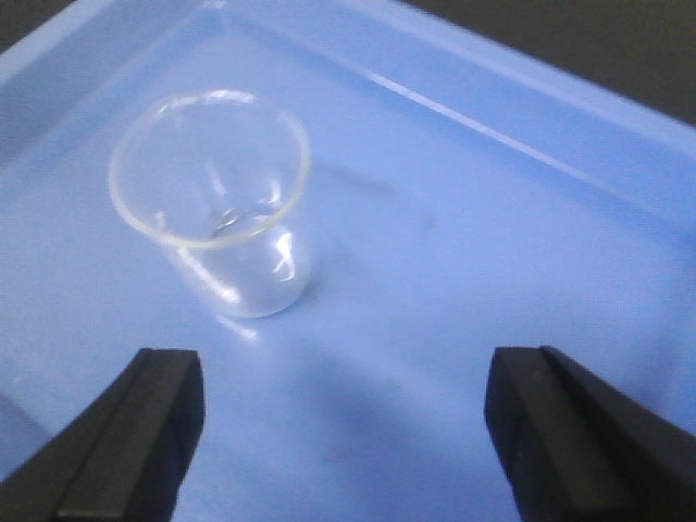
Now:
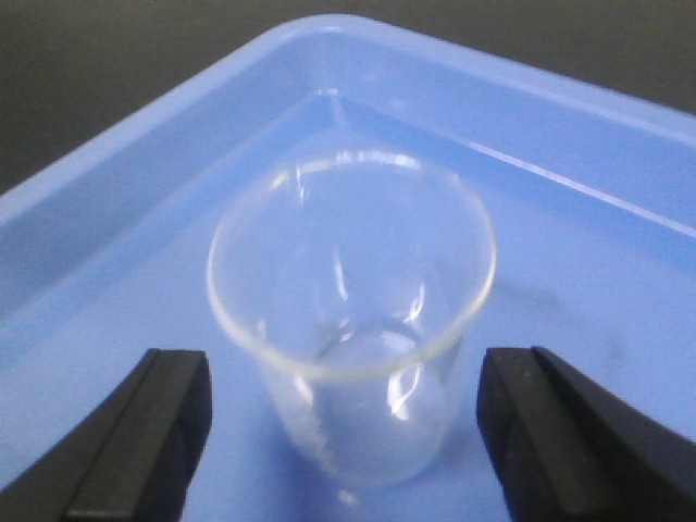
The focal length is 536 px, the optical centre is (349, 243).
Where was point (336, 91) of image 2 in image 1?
[223, 4]
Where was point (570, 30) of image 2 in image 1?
out of view
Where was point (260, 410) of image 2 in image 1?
[171, 275]
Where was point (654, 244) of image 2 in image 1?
[465, 138]
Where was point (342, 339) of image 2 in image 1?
[229, 222]
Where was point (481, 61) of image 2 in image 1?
out of view
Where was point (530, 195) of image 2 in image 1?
[381, 100]
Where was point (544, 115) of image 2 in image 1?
[388, 34]
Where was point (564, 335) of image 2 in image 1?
[393, 210]
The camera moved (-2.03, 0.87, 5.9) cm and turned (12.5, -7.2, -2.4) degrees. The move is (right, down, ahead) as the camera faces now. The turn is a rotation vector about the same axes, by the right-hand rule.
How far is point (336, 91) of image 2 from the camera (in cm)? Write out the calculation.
Match in image 1: (223, 4)
Lens distortion: small
Corrected for the turn = (223, 4) rotated by (-12.5, 7.2, 2.4) degrees = (306, 134)
Shift in y = 134 - 91 = 43 px
Pixels from centre = 134 - 243 = -109 px
Depth = (focal length × move down - pixels from centre × move ahead) / shift = (536 × 0.87 - (-109) × 5.9) / 43 = (466.32 - (-643.1)) / 43 = 1109.42 / 43 = 25.8 cm
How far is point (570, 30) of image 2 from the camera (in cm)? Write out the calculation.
Match in image 1: out of view, so can't triangulate
Estimated depth ≈ 30.7 cm
